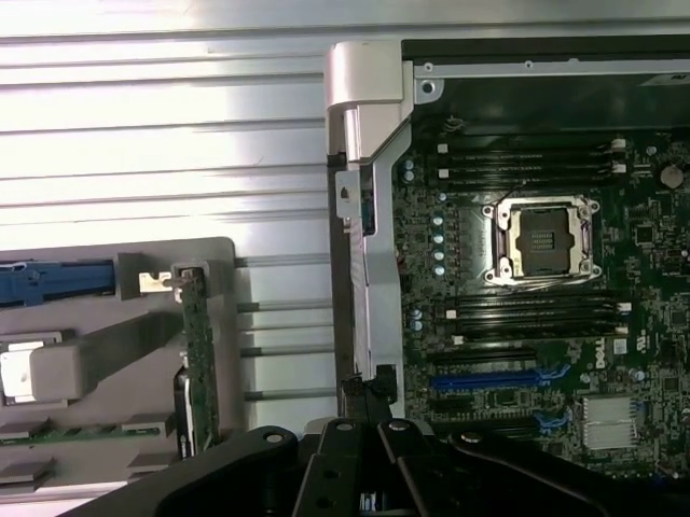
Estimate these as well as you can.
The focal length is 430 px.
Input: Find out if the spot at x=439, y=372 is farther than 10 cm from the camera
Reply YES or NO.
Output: YES
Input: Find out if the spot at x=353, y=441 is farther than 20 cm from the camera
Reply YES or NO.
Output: NO
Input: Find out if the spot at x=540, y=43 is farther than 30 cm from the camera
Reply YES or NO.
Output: NO
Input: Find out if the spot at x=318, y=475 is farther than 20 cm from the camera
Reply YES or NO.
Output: NO
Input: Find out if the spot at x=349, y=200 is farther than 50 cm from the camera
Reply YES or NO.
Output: NO
